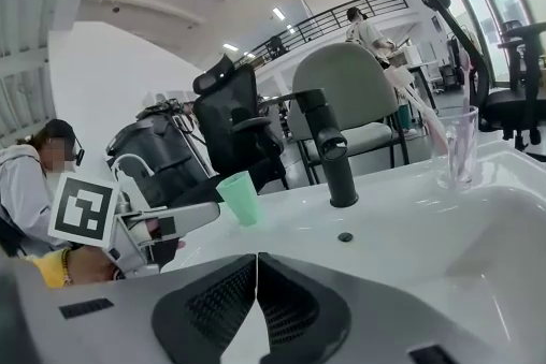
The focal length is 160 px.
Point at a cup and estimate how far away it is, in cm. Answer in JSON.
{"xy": [239, 192], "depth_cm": 28.8}
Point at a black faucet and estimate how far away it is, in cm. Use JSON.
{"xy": [332, 145], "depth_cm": 13.8}
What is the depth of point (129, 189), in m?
0.62
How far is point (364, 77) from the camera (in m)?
0.42
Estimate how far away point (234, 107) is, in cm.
94.0
